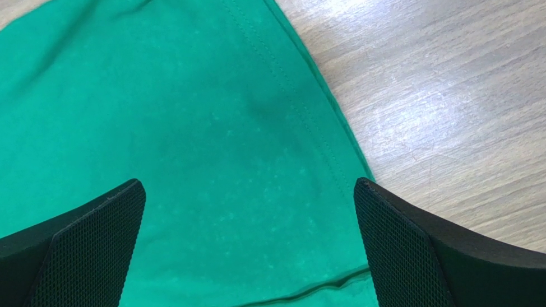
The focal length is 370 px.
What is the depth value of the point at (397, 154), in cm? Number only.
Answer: 23.5
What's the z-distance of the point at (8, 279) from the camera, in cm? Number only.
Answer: 7.0
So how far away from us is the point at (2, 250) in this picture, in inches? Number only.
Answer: 3.1
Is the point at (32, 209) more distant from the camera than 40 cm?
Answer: nope
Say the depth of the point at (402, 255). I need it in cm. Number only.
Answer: 10.2
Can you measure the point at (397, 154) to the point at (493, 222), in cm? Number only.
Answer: 8.0
